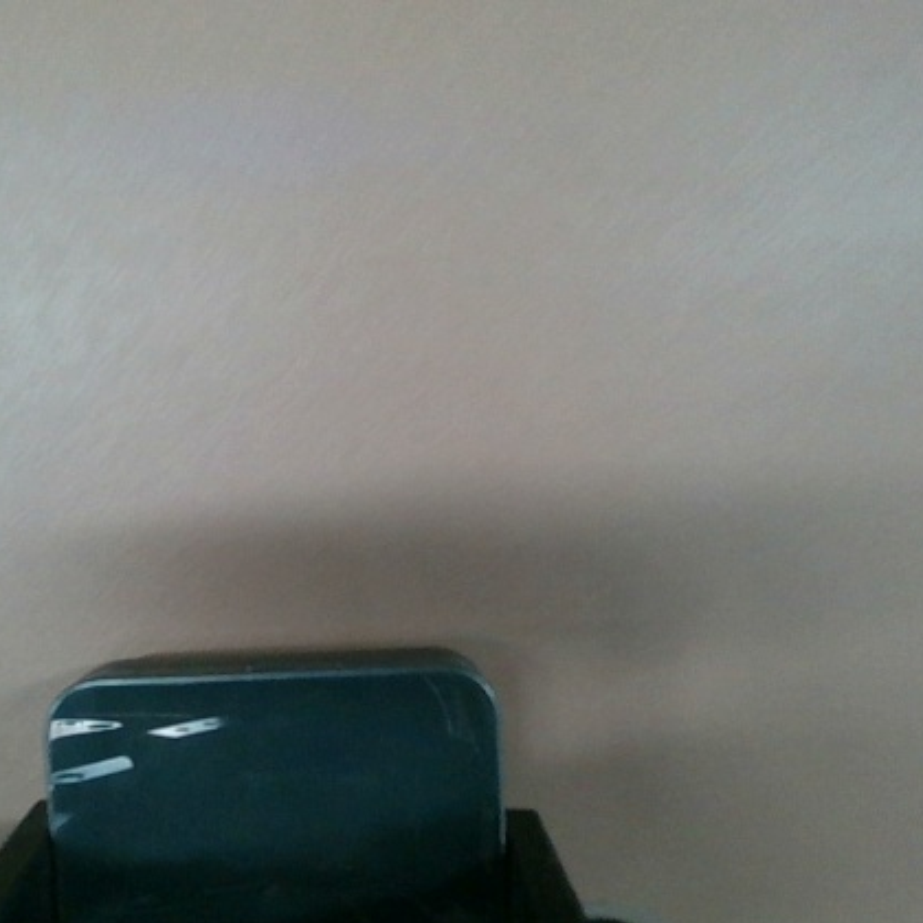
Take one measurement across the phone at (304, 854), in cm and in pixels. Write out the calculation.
Real size ≈ 7.0 cm
Endpoints: (56, 861), (502, 849)
Size in pixels = √((502 − 56)² + (861 − 849)²) = 446 px
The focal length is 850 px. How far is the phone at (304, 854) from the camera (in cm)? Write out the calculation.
Distance = focal length × real size ÷ size in pixels = 850 × 7.0 ÷ 446 = 13.3 cm
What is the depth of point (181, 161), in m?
0.149
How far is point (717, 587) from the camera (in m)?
0.164
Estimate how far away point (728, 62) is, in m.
0.156
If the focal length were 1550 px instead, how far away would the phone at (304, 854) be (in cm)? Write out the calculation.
Distance = focal length × real size ÷ size in pixels = 1550 × 7.0 ÷ 446 = 24.3 cm
